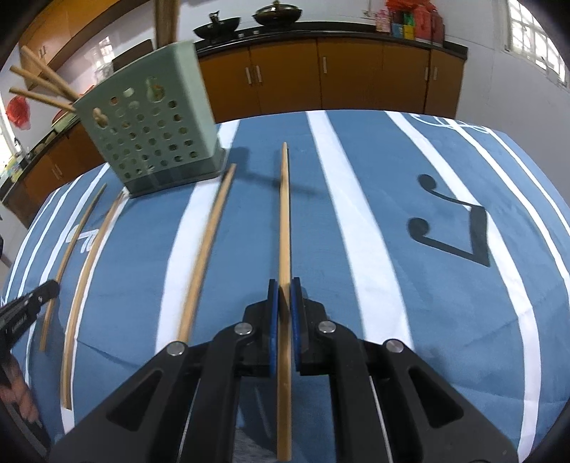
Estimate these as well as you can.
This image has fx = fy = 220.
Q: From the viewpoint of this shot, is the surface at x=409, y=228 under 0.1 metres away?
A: No.
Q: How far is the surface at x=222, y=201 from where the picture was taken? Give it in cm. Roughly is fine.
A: About 19 centimetres.
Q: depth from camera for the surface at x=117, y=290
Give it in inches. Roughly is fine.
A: It's roughly 6 inches from the lens.
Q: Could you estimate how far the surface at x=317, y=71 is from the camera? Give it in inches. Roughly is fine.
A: It's about 40 inches away.
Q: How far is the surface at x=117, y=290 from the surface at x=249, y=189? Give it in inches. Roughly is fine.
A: Approximately 6 inches.
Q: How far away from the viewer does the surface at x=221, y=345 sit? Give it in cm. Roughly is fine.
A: 7 centimetres from the camera.
